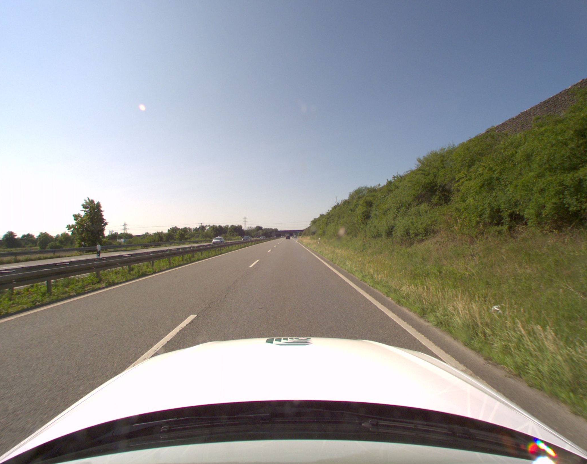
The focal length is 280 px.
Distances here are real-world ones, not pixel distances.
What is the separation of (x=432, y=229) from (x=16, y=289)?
54.2 feet

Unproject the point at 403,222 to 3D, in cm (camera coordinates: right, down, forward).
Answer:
(641, -53, 1641)

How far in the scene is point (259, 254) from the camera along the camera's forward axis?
22.0 metres

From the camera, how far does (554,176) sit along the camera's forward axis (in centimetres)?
722

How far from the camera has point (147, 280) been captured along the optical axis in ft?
32.1

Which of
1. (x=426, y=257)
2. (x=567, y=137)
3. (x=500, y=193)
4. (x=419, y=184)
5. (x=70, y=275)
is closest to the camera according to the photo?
(x=567, y=137)

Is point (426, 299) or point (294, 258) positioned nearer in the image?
point (426, 299)

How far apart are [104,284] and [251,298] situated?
600 centimetres

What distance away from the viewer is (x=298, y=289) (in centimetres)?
763

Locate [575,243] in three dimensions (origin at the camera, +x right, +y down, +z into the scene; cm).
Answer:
(682, 28, 692)

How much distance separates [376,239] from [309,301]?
53.5 feet

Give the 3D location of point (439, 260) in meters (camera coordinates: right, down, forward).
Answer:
(5.64, 1.09, 10.90)

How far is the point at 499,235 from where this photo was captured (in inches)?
382

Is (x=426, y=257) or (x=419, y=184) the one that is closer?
(x=426, y=257)

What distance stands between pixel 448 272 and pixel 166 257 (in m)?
12.9

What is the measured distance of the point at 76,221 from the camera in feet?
106

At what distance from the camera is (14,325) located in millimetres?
4747

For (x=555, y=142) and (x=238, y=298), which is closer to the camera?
(x=238, y=298)

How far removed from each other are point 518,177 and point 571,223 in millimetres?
2124

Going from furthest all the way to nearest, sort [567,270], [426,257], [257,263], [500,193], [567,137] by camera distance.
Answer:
[257,263]
[426,257]
[500,193]
[567,137]
[567,270]

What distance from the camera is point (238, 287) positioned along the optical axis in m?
8.11

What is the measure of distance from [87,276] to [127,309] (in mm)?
5444

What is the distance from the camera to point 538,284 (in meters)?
6.59
